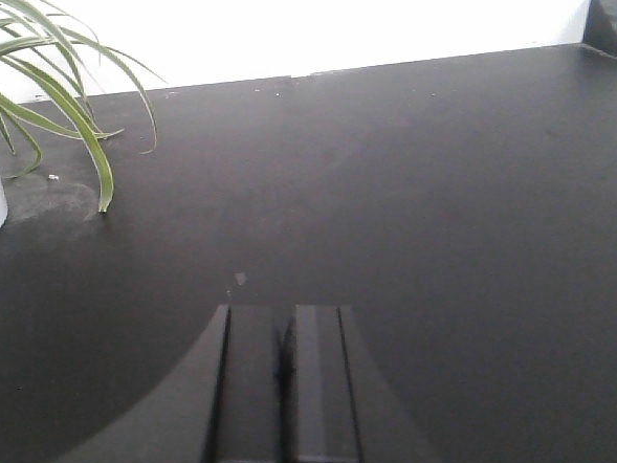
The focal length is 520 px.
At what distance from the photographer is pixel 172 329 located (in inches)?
13.38

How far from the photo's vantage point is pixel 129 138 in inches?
25.08

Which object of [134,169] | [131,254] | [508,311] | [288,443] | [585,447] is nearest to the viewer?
[288,443]

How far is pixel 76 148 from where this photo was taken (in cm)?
63.3

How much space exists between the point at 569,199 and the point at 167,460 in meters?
0.43

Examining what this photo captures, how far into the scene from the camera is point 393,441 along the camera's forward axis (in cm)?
7.9

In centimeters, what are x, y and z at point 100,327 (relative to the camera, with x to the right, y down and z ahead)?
(-14.0, 6.4, 34.7)

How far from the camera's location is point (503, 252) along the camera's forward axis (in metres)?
0.38

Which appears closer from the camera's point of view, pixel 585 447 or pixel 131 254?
pixel 585 447

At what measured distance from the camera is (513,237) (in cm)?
39.7

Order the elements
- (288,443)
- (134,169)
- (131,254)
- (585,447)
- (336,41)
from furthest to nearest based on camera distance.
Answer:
(336,41) > (134,169) > (131,254) > (585,447) > (288,443)

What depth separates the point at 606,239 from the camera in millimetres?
386

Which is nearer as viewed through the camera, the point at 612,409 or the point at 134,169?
the point at 612,409

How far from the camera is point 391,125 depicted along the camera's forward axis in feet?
1.97

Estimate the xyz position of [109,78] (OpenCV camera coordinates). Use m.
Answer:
(-0.302, -0.233, 0.770)

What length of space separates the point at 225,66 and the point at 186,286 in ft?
1.61

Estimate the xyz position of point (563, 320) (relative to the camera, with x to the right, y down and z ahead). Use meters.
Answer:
(0.152, 0.053, 0.321)

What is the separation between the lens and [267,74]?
0.79m

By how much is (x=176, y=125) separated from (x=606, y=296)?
51.5cm

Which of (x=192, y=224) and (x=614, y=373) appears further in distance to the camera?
(x=192, y=224)

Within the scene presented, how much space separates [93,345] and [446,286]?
0.23 metres

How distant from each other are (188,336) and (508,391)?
19.0 cm
